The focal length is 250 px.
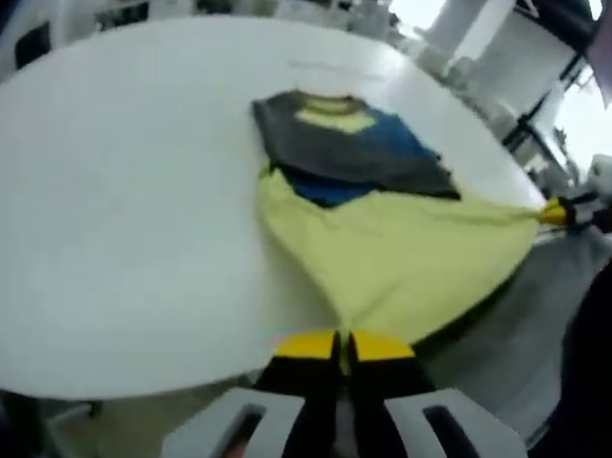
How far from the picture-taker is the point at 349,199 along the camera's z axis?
28.1 centimetres

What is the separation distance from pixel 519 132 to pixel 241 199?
1.175m

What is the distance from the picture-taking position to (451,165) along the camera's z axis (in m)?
0.443

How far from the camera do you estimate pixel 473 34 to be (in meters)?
2.463

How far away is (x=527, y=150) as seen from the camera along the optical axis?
1.825 m

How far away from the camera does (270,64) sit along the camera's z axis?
0.491 meters

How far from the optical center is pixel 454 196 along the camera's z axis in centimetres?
32.8

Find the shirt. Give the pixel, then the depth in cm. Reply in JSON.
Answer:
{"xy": [396, 251], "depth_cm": 23.5}

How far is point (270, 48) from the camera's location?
55.7 centimetres

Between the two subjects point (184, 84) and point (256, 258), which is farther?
point (184, 84)

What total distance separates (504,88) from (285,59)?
4.654 m

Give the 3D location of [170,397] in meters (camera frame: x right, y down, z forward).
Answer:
(-0.115, 0.133, 0.146)

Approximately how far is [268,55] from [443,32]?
4.514m

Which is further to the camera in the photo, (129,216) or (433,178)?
(433,178)

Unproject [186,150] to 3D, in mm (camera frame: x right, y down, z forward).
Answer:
(-156, -99, 286)

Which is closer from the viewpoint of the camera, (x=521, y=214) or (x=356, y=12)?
(x=521, y=214)

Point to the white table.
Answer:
(96, 186)

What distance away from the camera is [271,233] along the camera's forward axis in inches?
9.87

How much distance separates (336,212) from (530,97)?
4.893 meters
